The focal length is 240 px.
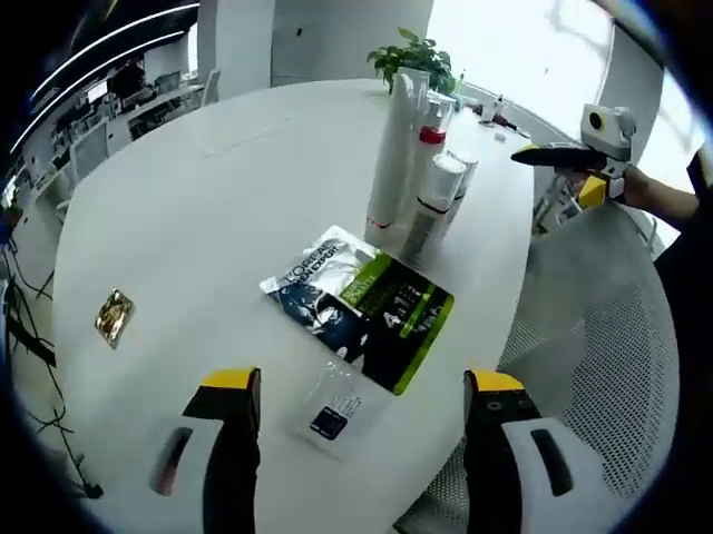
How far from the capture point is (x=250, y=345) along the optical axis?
0.180 metres

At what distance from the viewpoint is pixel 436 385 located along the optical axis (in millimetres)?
179

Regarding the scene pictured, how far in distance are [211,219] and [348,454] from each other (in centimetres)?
30.6

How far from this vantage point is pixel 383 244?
10.27 inches

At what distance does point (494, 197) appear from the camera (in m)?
0.395

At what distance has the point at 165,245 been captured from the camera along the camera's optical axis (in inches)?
8.95

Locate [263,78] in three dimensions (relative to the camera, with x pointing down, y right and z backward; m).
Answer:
(-2.354, -1.222, -2.049)

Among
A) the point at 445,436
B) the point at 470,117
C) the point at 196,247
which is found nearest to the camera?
the point at 445,436

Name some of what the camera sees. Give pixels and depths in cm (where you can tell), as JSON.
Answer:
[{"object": "tall white tube", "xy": [396, 145], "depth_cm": 17.1}, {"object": "red collar", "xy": [432, 131], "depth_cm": 19.0}, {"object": "white round table", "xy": [202, 211], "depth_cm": 27.0}, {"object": "small clear packet", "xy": [332, 407]}, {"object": "gold packet", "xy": [115, 315]}, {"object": "potted plant", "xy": [418, 56]}]

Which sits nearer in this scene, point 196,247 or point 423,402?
point 423,402

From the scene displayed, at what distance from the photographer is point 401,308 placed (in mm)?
220

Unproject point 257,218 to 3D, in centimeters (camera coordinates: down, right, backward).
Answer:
(-6.0, -13.0, -27.2)

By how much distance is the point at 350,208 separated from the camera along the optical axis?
0.303 metres

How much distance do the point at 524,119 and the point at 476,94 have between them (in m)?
0.533

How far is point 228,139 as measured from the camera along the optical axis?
42.0 centimetres

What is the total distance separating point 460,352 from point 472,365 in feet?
0.062

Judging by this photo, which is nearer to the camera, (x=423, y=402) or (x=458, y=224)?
(x=423, y=402)

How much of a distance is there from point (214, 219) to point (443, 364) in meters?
0.317
